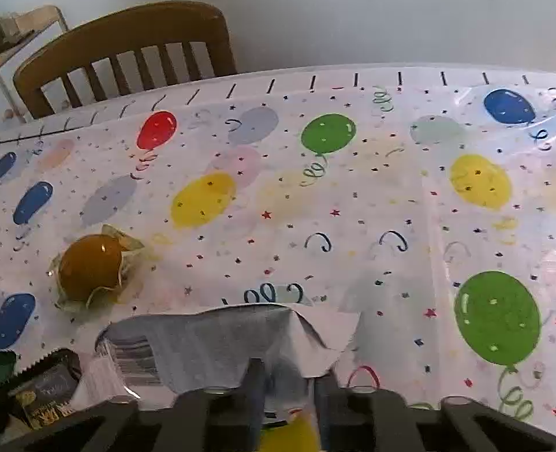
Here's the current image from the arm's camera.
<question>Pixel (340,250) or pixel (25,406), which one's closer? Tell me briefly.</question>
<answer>Pixel (25,406), I think.</answer>
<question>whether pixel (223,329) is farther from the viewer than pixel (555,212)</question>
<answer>No.</answer>
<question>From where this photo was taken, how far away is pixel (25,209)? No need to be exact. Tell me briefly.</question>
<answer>The depth is 34 centimetres.</answer>
